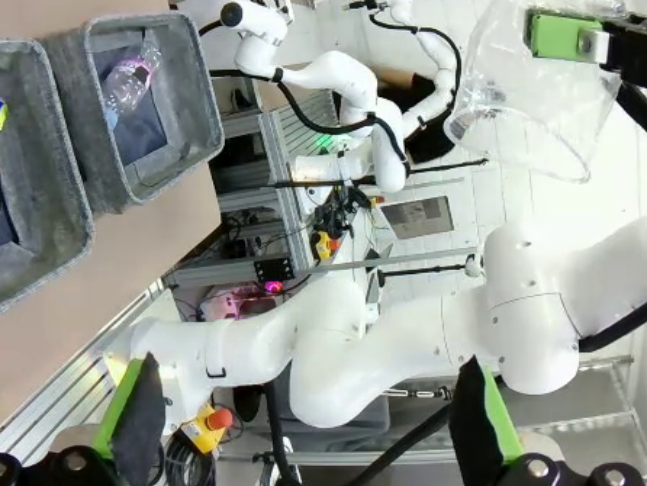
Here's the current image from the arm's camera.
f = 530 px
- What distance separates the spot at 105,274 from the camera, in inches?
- 24.4in.
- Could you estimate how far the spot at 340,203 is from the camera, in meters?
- 2.286m.
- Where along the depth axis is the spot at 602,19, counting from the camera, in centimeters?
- 22.7cm.
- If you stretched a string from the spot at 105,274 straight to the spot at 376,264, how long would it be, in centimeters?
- 225.9cm.
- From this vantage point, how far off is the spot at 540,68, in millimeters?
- 250mm.
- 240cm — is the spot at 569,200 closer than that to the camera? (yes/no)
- No.
